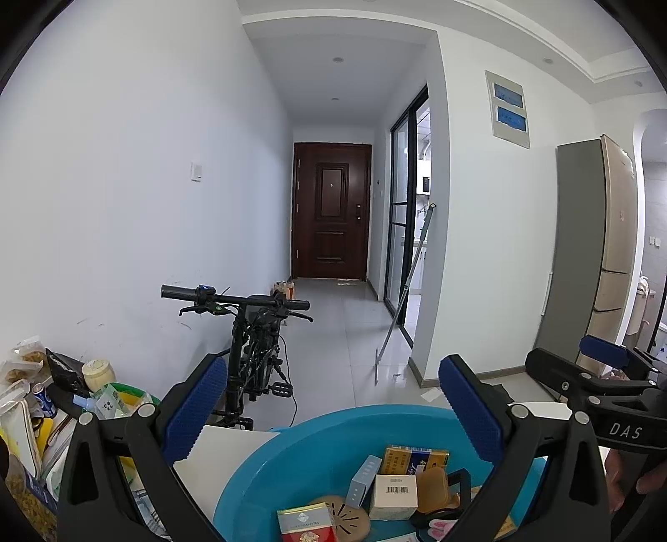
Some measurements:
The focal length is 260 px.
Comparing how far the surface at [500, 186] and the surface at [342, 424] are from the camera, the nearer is the surface at [342, 424].
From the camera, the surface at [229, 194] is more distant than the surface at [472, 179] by 0.19 meters.
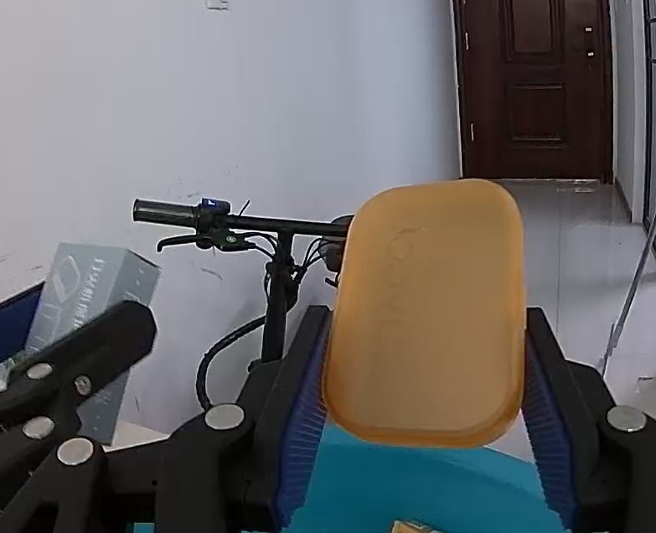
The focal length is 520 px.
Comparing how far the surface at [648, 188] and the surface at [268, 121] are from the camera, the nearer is the surface at [268, 121].
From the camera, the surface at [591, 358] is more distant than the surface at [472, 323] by 1.56 meters.
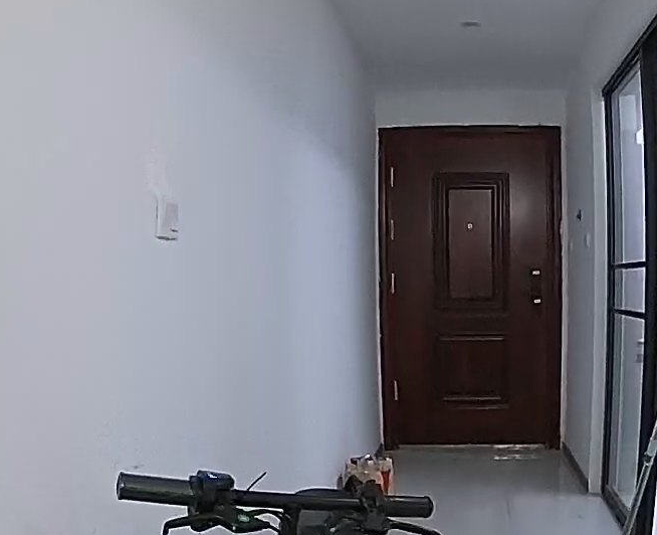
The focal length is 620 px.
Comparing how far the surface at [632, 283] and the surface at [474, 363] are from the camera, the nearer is the surface at [632, 283].
